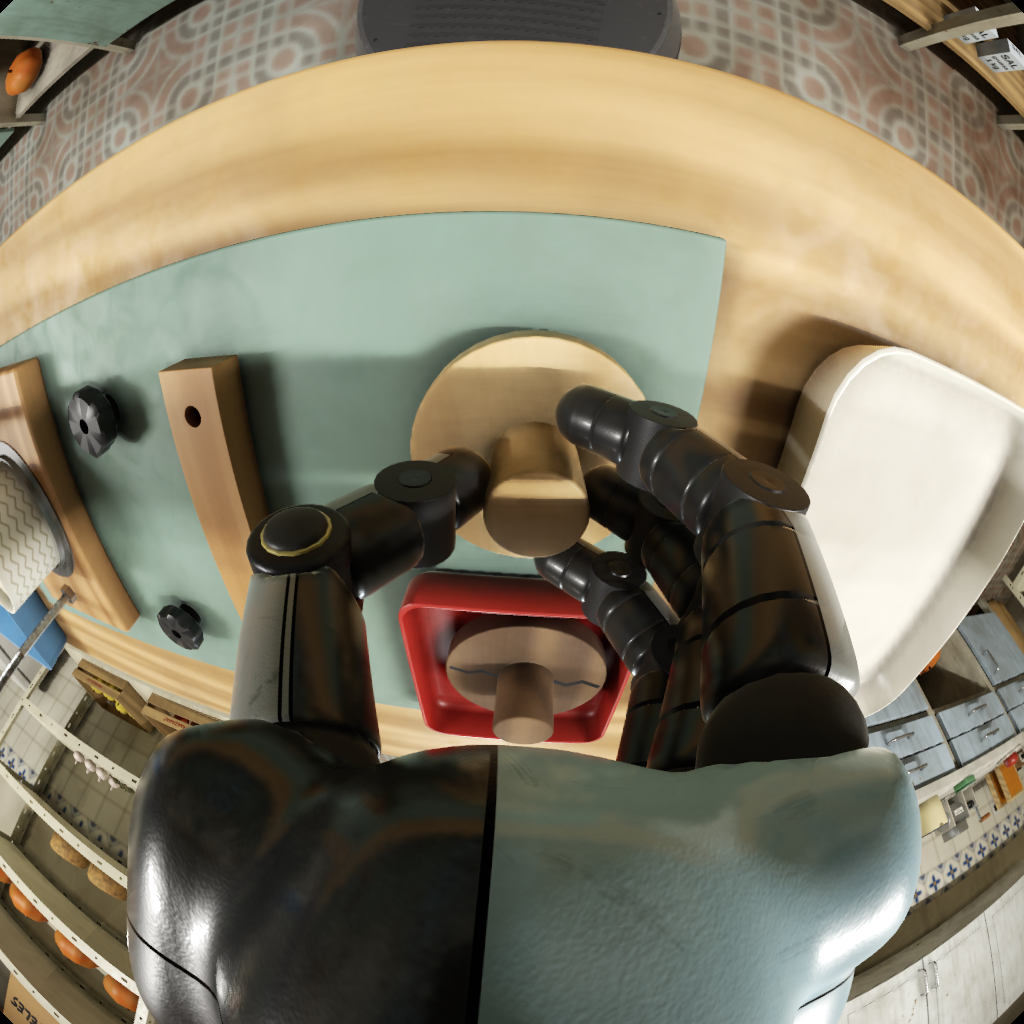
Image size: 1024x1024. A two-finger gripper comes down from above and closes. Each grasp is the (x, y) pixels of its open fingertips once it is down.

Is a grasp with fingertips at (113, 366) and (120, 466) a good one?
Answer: Yes

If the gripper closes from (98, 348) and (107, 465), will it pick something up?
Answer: Yes

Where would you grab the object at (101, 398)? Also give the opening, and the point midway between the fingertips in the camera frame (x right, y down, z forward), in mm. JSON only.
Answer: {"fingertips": [[88, 368], [125, 457]], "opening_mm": 67, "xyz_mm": [-264, -64, 186]}

